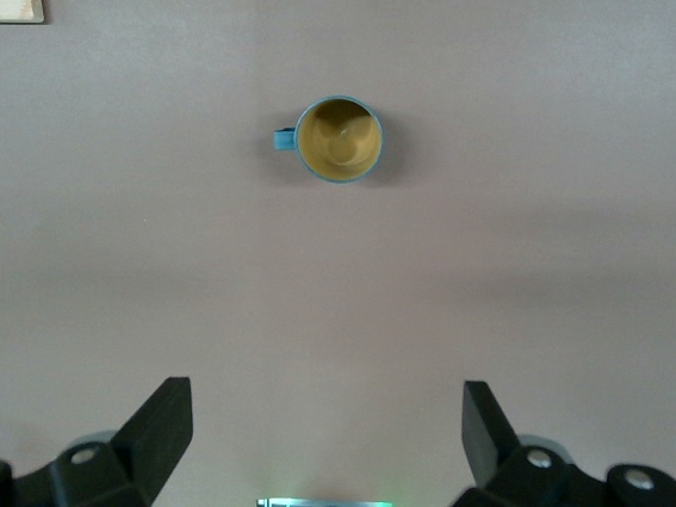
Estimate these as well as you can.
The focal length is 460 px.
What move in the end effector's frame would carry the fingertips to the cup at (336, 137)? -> 1.4 cm to the left / 11.3 cm up / 37.6 cm forward
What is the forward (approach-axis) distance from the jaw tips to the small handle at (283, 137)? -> 34.6 cm
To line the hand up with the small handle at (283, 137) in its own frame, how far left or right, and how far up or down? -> 7.0 cm to the left / 11.1 cm up
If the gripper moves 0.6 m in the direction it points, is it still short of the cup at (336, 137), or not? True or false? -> false
